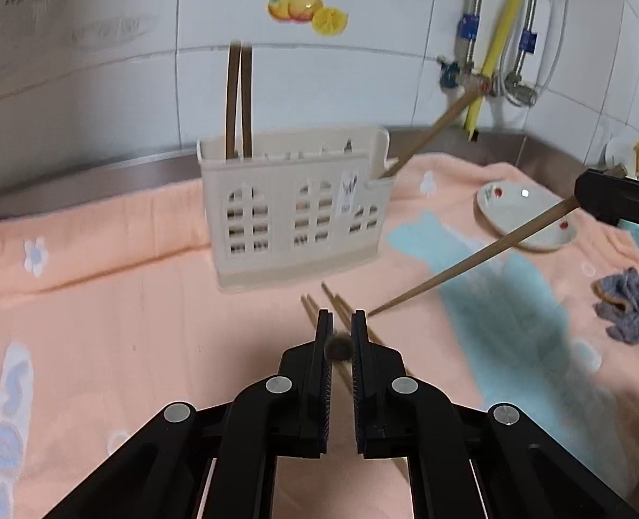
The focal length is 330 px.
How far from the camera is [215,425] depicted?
73mm

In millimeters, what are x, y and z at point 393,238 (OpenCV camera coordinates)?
(97, -27, 424)

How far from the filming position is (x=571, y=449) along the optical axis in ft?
0.639

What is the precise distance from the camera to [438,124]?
0.263 m

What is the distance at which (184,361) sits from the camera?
0.859 feet

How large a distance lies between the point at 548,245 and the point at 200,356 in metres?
0.471

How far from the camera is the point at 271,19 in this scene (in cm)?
28.5

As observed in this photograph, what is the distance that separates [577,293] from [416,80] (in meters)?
0.378

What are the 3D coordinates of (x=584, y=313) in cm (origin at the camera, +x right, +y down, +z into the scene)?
(33.7, 7.7, 31.9)

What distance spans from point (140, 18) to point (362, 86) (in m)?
0.286

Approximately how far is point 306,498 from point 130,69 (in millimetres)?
410

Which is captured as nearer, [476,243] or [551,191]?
[476,243]

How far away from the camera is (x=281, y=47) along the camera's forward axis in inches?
12.30

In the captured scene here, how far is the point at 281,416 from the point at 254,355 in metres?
0.210

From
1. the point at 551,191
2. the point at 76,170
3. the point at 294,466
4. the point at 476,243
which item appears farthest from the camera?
the point at 551,191

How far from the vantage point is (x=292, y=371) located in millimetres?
91

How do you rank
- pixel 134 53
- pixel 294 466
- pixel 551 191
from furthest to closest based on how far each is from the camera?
pixel 551 191, pixel 134 53, pixel 294 466

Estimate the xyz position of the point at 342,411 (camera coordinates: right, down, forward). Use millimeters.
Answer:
(16, 121, 240)

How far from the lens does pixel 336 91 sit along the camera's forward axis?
0.375 meters

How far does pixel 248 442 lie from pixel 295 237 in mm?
260

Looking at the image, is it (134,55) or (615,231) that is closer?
(134,55)

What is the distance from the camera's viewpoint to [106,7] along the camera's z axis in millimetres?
201

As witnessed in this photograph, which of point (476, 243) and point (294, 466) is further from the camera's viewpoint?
point (476, 243)
